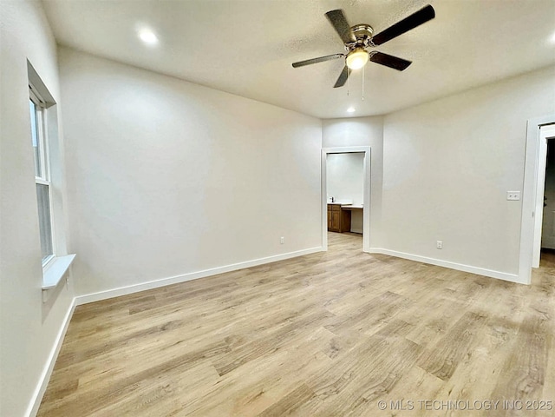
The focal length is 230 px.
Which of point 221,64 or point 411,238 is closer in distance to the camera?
point 221,64

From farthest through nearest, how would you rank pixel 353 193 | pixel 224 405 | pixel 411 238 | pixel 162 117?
pixel 353 193 → pixel 411 238 → pixel 162 117 → pixel 224 405

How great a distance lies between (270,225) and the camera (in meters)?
4.15

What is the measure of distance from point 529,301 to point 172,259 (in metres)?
4.31

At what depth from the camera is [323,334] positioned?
204cm

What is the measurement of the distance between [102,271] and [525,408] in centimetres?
374

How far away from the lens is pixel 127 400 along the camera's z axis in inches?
55.8

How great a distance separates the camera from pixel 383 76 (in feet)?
9.71

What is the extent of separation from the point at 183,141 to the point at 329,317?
2.82m

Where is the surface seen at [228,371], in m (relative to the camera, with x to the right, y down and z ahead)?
(-0.34, 1.14, 1.64)

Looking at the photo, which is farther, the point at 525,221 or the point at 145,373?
the point at 525,221

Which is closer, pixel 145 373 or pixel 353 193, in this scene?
pixel 145 373

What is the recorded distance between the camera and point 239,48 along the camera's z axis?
2.38 metres

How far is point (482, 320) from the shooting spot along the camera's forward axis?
2.26 metres

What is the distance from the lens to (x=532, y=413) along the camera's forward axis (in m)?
1.32

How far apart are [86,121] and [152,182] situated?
90 centimetres

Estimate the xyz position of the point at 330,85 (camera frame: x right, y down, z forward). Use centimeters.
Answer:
(74, -170, 323)

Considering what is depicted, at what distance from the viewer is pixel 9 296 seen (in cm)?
109

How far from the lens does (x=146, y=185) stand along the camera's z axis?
9.60 feet

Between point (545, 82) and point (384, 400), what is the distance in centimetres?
404

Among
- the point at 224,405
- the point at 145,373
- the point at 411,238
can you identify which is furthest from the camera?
the point at 411,238

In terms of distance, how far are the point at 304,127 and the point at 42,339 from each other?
4408 mm

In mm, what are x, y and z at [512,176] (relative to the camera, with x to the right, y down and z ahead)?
(3185, -430, 3156)
